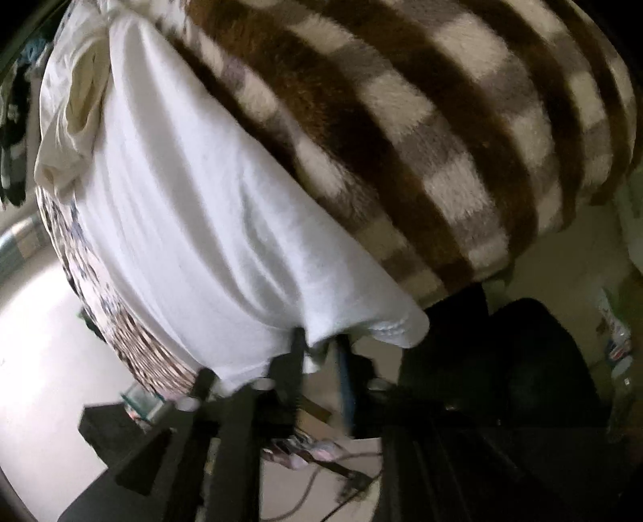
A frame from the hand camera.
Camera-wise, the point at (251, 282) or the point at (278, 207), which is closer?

the point at (278, 207)

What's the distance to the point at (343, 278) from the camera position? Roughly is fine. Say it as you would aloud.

nine centimetres

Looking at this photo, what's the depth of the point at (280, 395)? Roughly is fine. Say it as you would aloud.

seven centimetres

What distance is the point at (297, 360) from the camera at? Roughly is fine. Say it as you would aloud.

nine centimetres

